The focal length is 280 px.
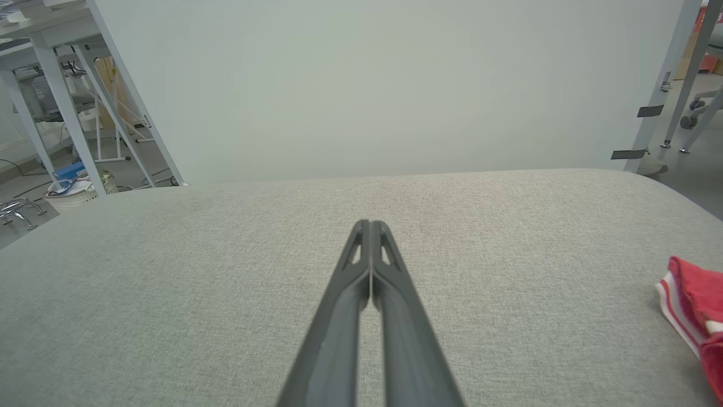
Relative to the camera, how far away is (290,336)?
226mm

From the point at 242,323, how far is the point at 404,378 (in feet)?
0.748

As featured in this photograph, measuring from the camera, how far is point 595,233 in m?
0.283

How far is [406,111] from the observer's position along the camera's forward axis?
0.614 metres

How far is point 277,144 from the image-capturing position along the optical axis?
2.374 ft

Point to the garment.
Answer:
(693,300)

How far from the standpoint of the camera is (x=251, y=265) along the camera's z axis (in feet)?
0.981

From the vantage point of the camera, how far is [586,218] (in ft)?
1.001

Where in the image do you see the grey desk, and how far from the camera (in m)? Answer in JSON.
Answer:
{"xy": [226, 271], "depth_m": 0.297}

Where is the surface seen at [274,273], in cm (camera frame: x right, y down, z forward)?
(-8.9, 7.3, 28.5)

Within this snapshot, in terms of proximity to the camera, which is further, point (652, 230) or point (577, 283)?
point (652, 230)

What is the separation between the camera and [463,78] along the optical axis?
0.556m

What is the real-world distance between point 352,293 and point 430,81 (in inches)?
23.15

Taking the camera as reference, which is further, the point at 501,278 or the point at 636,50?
the point at 636,50

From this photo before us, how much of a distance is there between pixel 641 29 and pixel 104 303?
0.892m

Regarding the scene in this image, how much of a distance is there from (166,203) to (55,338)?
254 mm

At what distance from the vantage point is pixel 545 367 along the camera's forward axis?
18.3 cm

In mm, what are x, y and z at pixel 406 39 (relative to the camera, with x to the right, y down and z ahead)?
(90, -320, 536)

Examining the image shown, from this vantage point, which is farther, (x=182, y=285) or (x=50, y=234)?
(x=50, y=234)
